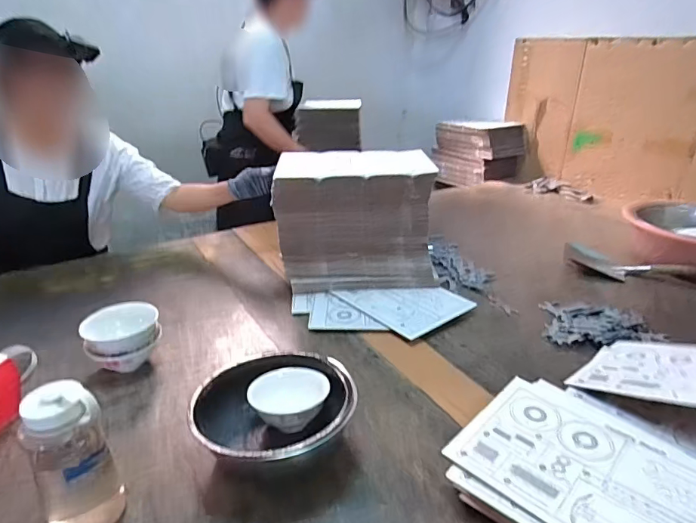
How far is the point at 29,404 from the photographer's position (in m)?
0.54

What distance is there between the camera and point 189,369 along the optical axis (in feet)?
3.04

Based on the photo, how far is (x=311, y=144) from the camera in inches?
68.55

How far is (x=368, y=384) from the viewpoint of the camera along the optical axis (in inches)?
34.38

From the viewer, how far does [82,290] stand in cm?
126.7

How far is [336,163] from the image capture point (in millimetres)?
1148

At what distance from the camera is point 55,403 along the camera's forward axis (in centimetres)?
54.7

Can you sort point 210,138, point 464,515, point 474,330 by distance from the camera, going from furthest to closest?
point 210,138 > point 474,330 > point 464,515

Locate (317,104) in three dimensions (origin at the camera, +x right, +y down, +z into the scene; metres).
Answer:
(-0.125, -0.641, 1.896)

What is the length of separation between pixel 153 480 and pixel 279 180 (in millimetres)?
646

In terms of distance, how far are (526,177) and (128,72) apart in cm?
192.6

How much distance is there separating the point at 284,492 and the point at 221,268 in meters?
0.79

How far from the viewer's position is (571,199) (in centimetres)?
206.1

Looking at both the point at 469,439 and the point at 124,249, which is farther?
the point at 124,249

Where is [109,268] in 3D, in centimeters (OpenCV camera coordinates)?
(-70.4, 2.1, 136.5)

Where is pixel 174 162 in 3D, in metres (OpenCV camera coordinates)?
(-0.781, -0.444, 2.088)

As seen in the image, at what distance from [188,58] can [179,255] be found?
88.5 cm

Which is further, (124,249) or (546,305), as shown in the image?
(124,249)

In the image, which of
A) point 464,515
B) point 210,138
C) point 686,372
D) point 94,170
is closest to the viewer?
point 464,515

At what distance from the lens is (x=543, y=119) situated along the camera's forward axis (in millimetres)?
2196

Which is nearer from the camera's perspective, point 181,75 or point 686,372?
point 686,372

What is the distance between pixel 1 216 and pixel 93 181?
0.25 m

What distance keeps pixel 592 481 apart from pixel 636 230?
1.04 meters
